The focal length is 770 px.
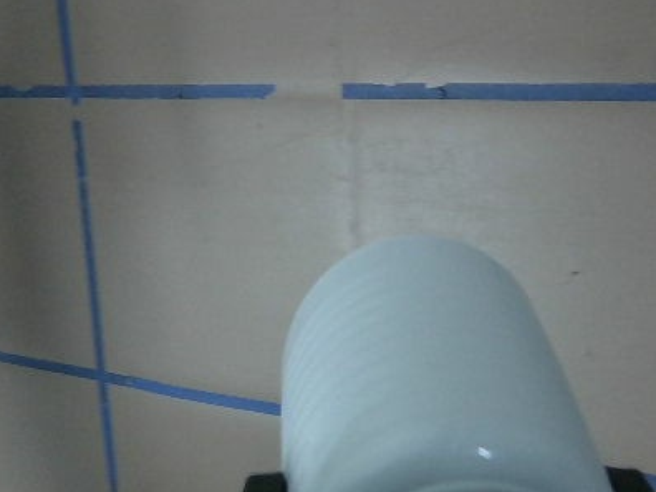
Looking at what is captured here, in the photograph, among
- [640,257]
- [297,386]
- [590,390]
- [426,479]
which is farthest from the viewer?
[590,390]

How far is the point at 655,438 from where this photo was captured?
46.2 cm

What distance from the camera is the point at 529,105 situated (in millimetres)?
455

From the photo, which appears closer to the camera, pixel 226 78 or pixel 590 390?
pixel 590 390

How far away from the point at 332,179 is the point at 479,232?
109 millimetres

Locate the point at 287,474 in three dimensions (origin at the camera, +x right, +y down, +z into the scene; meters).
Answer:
(-0.008, 0.043, 0.147)

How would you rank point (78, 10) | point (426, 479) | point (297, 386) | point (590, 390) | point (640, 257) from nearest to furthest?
point (426, 479), point (297, 386), point (640, 257), point (590, 390), point (78, 10)

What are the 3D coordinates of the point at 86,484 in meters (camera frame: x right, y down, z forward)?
(-0.216, 0.214, 0.714)

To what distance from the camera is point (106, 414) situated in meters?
0.68

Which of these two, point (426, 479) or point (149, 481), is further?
point (149, 481)

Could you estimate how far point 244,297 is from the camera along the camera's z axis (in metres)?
0.59

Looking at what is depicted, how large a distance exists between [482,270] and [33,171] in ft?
1.85

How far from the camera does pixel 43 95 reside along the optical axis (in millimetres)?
636

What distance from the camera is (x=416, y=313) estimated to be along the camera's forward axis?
153mm

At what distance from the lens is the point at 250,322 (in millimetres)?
589

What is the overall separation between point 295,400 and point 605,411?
1.220ft

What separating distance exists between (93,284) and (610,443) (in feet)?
1.39

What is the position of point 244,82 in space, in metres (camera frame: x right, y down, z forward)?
(-0.058, -0.115, 0.545)

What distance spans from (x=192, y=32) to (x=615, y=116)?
29.9 cm

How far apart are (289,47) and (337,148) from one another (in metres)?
0.08

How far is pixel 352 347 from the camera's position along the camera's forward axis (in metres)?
0.15

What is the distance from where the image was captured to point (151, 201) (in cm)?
60.8

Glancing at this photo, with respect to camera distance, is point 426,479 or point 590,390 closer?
point 426,479
